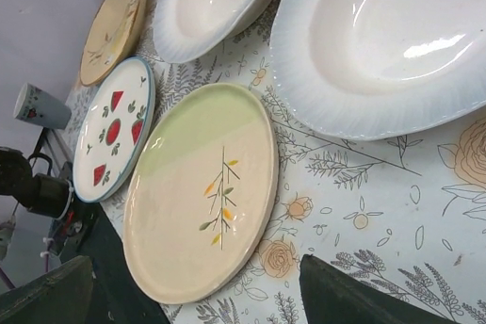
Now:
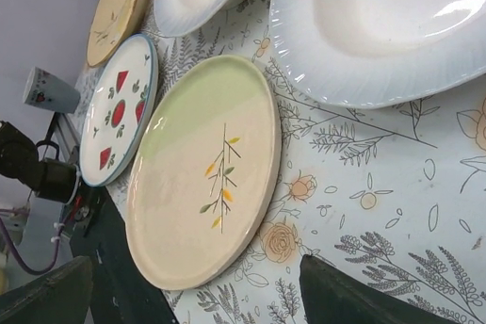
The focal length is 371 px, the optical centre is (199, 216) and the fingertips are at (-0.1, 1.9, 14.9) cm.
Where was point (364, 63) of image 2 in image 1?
[357, 100]
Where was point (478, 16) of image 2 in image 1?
[455, 65]
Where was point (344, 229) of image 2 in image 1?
[339, 246]
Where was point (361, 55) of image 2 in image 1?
[354, 92]
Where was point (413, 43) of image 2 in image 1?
[399, 84]
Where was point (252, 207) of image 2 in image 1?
[252, 226]
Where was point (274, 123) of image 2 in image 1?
[272, 148]
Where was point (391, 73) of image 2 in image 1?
[382, 110]
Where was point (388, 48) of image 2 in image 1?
[377, 87]
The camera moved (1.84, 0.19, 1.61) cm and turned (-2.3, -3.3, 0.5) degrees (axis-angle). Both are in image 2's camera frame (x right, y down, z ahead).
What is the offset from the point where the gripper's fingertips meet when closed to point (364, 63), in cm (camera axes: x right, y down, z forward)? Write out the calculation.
Match in image 1: (357, 100)
Lens distortion: small
Without the rotation = (357, 100) rotated by (2.3, 3.3, -0.5) degrees = (384, 78)
Parallax in x = 384 - 364 = 20 px
Pixels from centre = 384 - 199 = 185 px
Depth = (focal length * move right - pixels from centre * move ahead) / parallax = (371 * 1.84 - 185 * 1.61) / 20 = (682.64 - 297.85) / 20 = 384.79 / 20 = 19.2 cm
Right of the camera = (x - centre x) * depth / focal length = (364 - 199) * 19.2 / 371 = 8.5 cm
Down from the camera = (y - centre y) * depth / focal length = (63 - 216) * 19.2 / 371 = -7.9 cm
Offset = (right, down, depth) - fingertips = (8.5, -7.9, 19.2) - (-0.1, 1.9, 14.9) = (8.6, -9.8, 4.3) cm
Between the fingers? no
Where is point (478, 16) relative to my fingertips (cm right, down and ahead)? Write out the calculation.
Match in image 1: (455, 65)
Lens distortion: small
Without the rotation = (455, 65) rotated by (2.3, 3.3, -0.5) degrees = (491, 38)
Parallax in y = 38 - 16 = 22 px
Pixels from centre = 38 - 216 = -178 px
Depth = (focal length * move down - pixels from centre * move ahead) / parallax = (371 * 0.19 - (-178) * 1.61) / 22 = (70.49 - (-286.58)) / 22 = 357.07 / 22 = 16.2 cm
Right of the camera ≈ 12.3 cm
Down from the camera ≈ -8.8 cm
Offset = (right, down, depth) - fingertips = (12.3, -8.8, 16.2) - (-0.1, 1.9, 14.9) = (12.4, -10.7, 1.3) cm
Between the fingers? no
